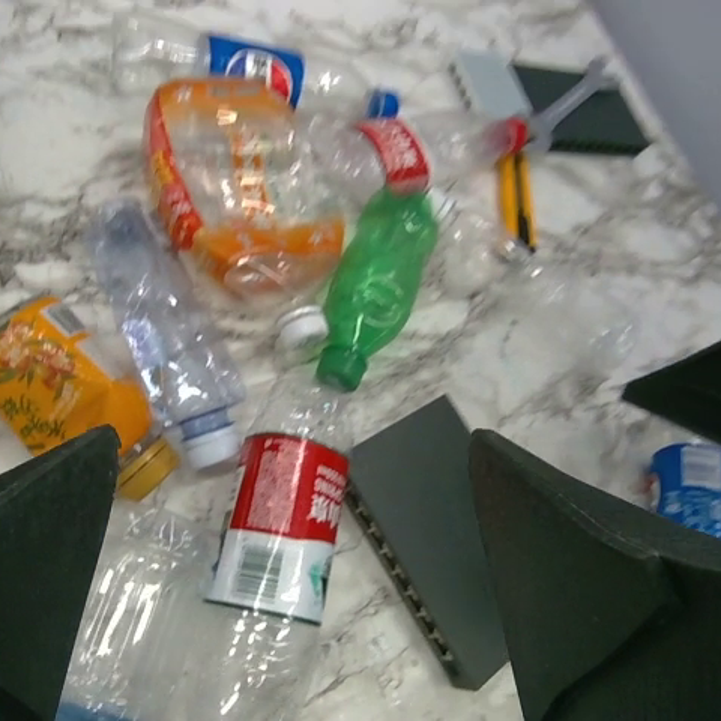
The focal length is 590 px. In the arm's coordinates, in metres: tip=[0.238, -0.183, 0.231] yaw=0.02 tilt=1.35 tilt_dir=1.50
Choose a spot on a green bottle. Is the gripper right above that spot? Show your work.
Green bottle: pixel (376, 284)
Where the gripper would land: (173, 562)
Error right in the picture ≈ 0.107 m
Error up in the picture ≈ 0.174 m
Picture right, in the arm's axes = (cos(yaw), sin(yaw)) = (cos(0.02), sin(0.02)) = (1.000, 0.020)
Picture up, in the arm's axes = (-sin(yaw), cos(yaw)) = (-0.020, 1.000)
Move = error right × picture right + error up × picture up = 0.107 × (1.000, 0.020) + 0.174 × (-0.020, 1.000) = (0.104, 0.176) m
New position = tip + move = (0.238, -0.183) + (0.104, 0.176) = (0.342, -0.007) m
Length of the move = √(0.104² + 0.176²) = 0.204 m
Lined up (within 0.02 m)? 0.204 ≥ 0.02, so no
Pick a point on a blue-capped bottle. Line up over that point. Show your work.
Blue-capped bottle: pixel (158, 48)
Where the gripper would land: (173, 562)
Error right in the picture ≈ -0.054 m
Error up in the picture ≈ 0.335 m
Picture right, in the arm's axes = (cos(yaw), sin(yaw)) = (cos(0.02), sin(0.02)) = (1.000, 0.020)
Picture up, in the arm's axes = (-sin(yaw), cos(yaw)) = (-0.020, 1.000)
Move = error right × picture right + error up × picture up = -0.054 × (1.000, 0.020) + 0.335 × (-0.020, 1.000) = (-0.061, 0.334) m
New position = tip + move = (0.238, -0.183) + (-0.061, 0.334) = (0.177, 0.151) m
Length of the move = √((-0.061)² + 0.334²) = 0.340 m
Lined up before moving (within 0.02 m)? 0.340 ≥ 0.02, so no
